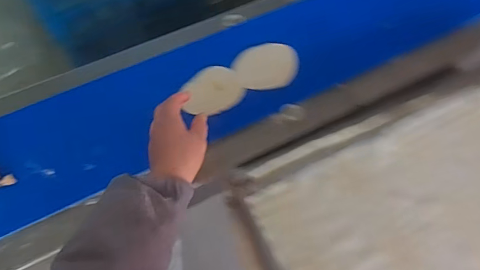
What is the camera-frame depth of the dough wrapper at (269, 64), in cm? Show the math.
Edges: (231, 66), (299, 66)
True size across the view: about 12.4 cm
Size in the image = 299 - 231 = 68 px
Focal length: about 390 px
Distance from the camera = focal length * true size / size in the image = 390 * 12.4 / 68 = 71.1 cm
